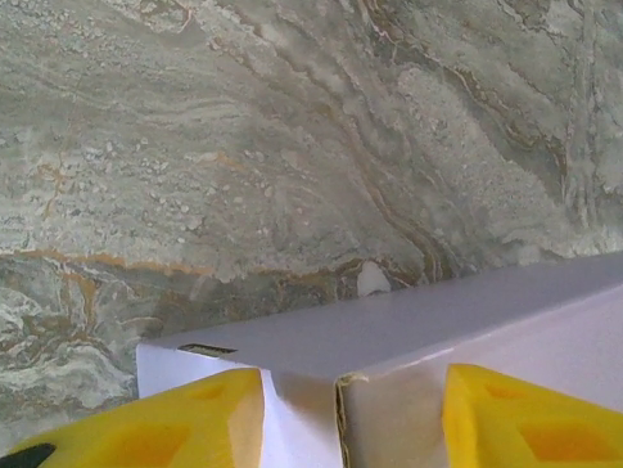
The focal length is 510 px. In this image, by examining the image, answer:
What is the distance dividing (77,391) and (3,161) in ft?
0.286

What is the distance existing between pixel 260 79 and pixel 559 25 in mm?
281

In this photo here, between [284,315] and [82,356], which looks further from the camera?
[284,315]

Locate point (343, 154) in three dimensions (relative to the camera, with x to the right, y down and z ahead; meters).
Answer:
(0.017, -0.041, 0.262)

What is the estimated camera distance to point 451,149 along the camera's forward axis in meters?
0.304

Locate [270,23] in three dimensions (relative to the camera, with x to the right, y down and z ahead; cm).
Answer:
(-2.0, -10.5, 24.7)

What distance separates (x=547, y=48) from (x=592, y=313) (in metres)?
0.316

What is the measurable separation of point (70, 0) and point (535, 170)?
11.67 inches

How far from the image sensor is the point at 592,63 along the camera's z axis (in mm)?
404

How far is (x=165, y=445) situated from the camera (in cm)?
7.4

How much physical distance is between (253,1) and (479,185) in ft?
0.570

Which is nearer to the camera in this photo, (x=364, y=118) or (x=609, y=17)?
(x=364, y=118)

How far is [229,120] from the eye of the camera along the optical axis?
9.10 inches

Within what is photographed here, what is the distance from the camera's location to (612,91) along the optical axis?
1.363ft

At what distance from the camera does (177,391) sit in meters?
0.082

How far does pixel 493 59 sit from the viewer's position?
335 mm

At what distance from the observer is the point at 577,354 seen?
0.118 m

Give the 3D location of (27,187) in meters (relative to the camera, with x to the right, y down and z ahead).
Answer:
(-0.103, -0.017, 0.188)

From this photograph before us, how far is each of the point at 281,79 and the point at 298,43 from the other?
24 millimetres

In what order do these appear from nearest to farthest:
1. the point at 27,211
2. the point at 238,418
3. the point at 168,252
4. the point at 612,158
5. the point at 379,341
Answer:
the point at 238,418, the point at 379,341, the point at 27,211, the point at 168,252, the point at 612,158

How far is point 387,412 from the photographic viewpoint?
0.087 meters

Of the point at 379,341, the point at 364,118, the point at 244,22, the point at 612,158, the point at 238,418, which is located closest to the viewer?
the point at 238,418

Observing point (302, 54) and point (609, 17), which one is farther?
point (609, 17)
